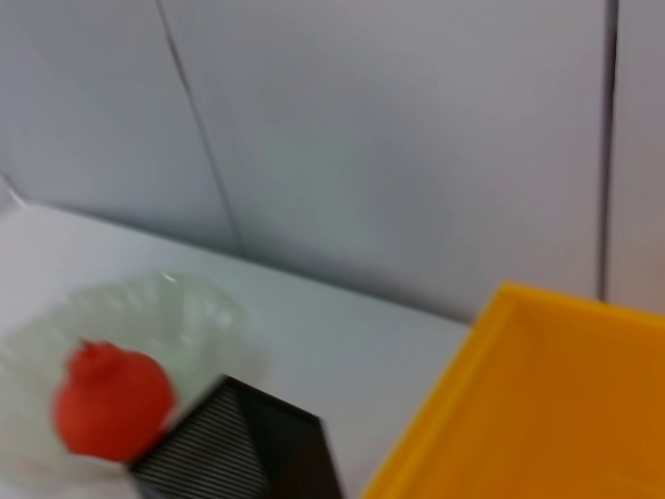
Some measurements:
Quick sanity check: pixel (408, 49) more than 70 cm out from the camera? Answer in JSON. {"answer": false}
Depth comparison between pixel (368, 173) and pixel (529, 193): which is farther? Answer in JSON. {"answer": "pixel (368, 173)"}
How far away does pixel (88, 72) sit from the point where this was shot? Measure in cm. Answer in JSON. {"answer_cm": 63.0}
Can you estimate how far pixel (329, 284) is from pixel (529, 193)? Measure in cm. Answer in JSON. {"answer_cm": 23.6}
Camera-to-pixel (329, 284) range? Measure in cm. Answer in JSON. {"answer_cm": 60.9}
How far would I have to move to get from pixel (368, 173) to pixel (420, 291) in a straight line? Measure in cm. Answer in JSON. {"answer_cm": 11.8}
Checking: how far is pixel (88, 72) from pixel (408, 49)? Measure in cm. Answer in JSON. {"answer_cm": 36.5}
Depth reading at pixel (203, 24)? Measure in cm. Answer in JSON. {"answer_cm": 51.3}
